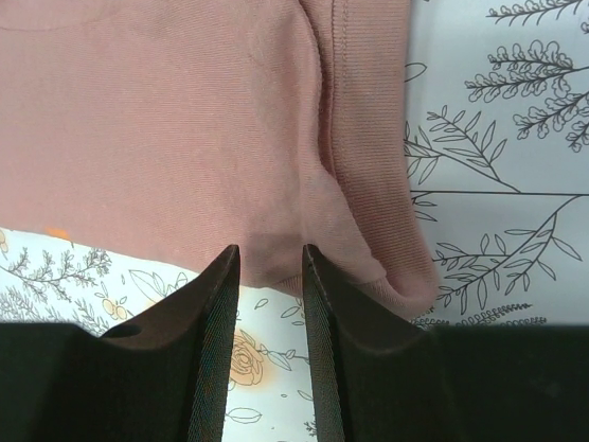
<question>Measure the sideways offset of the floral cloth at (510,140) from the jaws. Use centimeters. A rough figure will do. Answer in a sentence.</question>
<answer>Centering the tool tip on the floral cloth at (510,140) calls for a sideways translation of 7 centimeters to the right.</answer>
